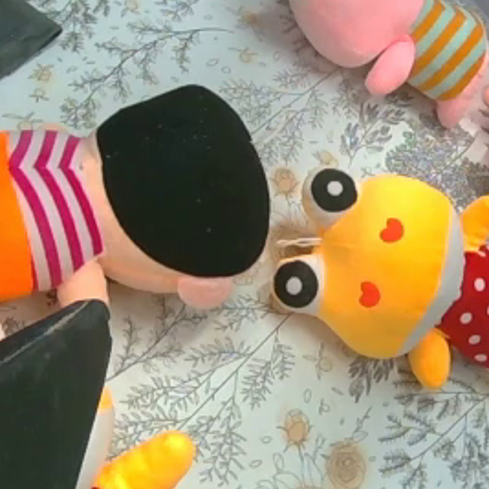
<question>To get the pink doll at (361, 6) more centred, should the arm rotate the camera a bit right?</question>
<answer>Yes</answer>
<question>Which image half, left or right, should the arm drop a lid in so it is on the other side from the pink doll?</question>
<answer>Left</answer>
